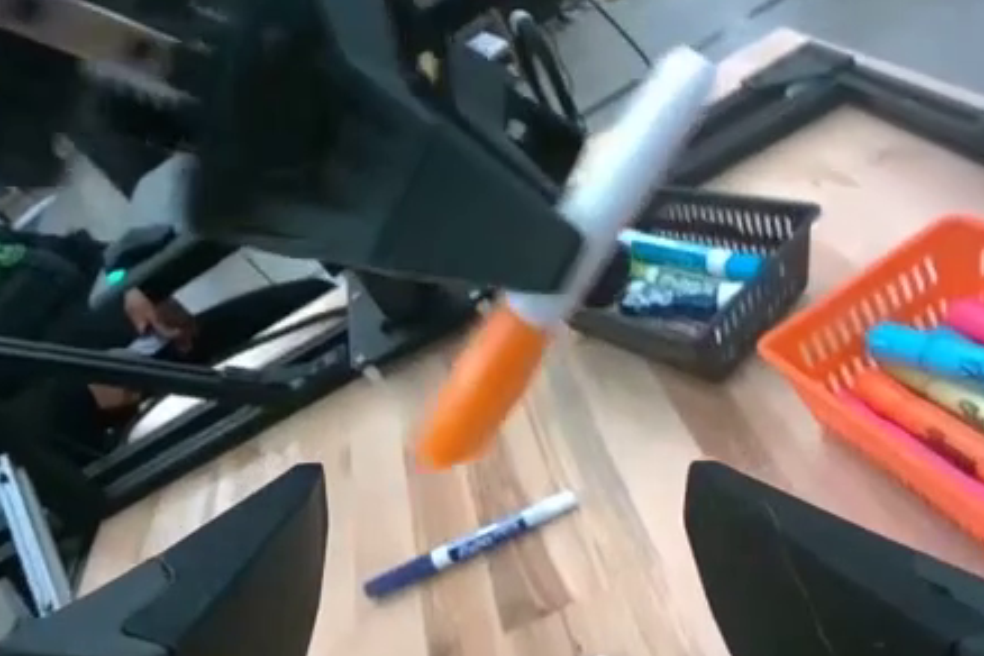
> Along the direction of approach, how far does the orange basket @ 973,403 lie ahead of the tips in centimeters?
About 18.2 centimeters, forward only.
> Compared with the jaws, is the orange basket @ 973,403 on the left or the right?
Confirmed: right.
